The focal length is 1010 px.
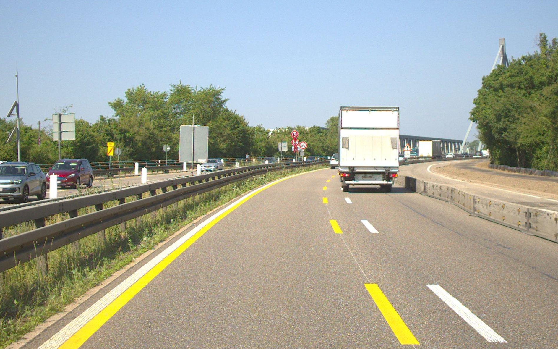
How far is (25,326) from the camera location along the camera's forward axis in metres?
8.32

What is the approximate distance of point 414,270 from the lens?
44.2ft

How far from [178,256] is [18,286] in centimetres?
455

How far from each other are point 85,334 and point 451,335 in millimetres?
3169

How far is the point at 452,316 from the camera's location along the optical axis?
9.66 meters

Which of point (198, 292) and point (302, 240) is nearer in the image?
point (198, 292)

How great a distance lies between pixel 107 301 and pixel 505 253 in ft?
24.6

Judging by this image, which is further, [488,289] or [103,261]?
[103,261]

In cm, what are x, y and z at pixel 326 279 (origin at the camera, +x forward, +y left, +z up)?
(1242, -58, -127)

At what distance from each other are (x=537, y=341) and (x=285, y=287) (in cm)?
384

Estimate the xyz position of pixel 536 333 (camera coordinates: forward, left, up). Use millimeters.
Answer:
(8686, -2204, -1354)

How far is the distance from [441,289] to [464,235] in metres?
7.84

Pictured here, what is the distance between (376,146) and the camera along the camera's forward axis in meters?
38.7

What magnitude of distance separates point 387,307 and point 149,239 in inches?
307

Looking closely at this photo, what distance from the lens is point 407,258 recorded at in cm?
1484

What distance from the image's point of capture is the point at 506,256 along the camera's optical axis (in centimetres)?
1522

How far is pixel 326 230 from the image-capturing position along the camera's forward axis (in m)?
20.2

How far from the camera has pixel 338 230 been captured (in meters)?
20.0

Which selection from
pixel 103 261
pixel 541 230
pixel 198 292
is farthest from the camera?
pixel 541 230

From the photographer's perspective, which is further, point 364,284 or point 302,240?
point 302,240

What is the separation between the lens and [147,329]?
346 inches

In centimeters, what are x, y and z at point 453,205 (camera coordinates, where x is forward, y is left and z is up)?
(2952, -509, -90)

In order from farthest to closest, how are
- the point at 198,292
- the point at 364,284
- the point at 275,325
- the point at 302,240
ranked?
1. the point at 302,240
2. the point at 364,284
3. the point at 198,292
4. the point at 275,325
